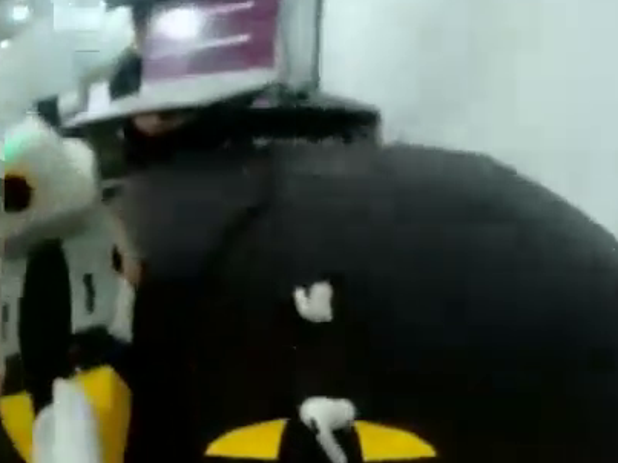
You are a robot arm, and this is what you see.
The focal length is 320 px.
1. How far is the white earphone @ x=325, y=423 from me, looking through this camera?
11.7 centimeters
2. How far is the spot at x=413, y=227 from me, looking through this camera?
29.9 centimeters
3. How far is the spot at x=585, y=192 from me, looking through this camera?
40.1 centimeters
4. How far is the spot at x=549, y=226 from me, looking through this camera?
33.2 centimeters
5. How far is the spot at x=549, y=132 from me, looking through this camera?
46.9 centimeters
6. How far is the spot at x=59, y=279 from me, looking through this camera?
13.1 centimeters
